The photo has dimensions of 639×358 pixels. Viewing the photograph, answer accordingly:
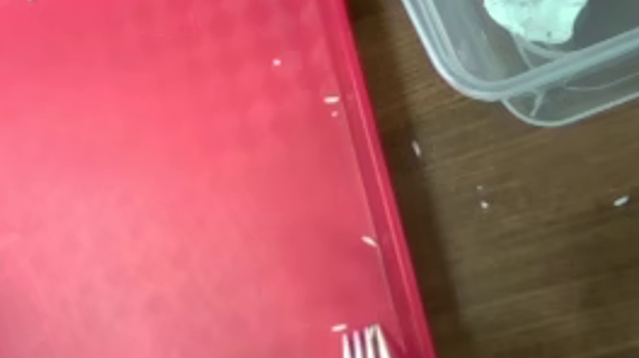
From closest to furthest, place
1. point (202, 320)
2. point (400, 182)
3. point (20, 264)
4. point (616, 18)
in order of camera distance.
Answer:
1. point (616, 18)
2. point (400, 182)
3. point (202, 320)
4. point (20, 264)

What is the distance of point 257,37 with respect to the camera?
1.204ft

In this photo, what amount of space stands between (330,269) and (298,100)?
0.251 feet

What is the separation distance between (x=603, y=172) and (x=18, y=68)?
28.0cm

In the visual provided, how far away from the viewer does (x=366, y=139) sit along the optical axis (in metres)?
0.343

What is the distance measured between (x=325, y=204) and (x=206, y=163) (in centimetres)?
5.9

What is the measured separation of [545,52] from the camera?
0.315 meters

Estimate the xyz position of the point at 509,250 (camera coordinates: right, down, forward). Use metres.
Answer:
(0.080, 0.030, 0.325)

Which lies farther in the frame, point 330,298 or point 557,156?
point 330,298

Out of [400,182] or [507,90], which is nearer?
[507,90]

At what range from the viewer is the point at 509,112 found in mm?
326

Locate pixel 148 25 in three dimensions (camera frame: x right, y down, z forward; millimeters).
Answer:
(-77, -72, 386)

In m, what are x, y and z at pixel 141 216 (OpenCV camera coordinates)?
(-0.079, 0.017, 0.385)

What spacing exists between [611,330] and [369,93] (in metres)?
0.145

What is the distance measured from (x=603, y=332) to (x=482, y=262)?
0.191ft

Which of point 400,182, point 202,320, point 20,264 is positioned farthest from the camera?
point 20,264

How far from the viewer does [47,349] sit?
40.1 cm

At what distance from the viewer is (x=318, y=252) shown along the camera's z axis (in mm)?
354

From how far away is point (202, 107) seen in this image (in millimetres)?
376

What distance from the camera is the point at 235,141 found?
37.0 centimetres

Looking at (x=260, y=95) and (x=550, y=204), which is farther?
(x=260, y=95)

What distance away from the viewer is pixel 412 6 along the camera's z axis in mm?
285
